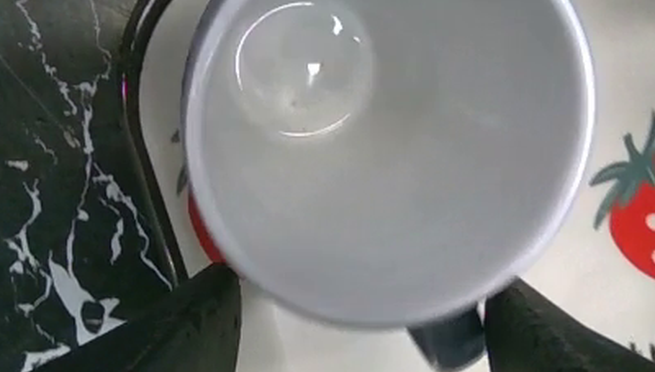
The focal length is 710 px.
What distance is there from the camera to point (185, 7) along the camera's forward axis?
7.00 inches

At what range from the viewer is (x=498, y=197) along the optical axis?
12.8 cm

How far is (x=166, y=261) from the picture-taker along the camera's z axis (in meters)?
0.202

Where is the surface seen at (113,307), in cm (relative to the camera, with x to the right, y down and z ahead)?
(-6.0, 3.4, 20.2)

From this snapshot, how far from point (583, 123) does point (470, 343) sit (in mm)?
57

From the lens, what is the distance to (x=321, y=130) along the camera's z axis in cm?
18.6

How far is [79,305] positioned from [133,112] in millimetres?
59

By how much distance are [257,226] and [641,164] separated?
0.496 ft

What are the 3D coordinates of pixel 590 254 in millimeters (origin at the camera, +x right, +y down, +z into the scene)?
(85, 22, 224)

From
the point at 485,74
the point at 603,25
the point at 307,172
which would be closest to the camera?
the point at 485,74

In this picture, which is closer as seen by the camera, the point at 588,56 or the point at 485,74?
the point at 588,56

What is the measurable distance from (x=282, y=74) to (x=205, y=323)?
0.081 m

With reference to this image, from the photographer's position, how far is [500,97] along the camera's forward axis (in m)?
0.134

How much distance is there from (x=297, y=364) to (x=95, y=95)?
95mm

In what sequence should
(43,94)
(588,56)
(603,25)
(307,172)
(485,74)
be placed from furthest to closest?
(603,25) > (43,94) > (307,172) > (485,74) > (588,56)

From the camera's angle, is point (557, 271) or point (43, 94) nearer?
point (43, 94)

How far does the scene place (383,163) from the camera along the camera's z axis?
160mm

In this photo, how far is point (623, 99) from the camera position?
0.216m

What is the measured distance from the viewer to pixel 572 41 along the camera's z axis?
0.114m

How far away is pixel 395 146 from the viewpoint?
0.162 metres

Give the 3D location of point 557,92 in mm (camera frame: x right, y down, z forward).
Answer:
(40, -16, 120)

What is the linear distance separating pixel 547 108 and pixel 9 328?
156 millimetres

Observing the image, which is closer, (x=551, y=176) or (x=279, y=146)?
(x=551, y=176)
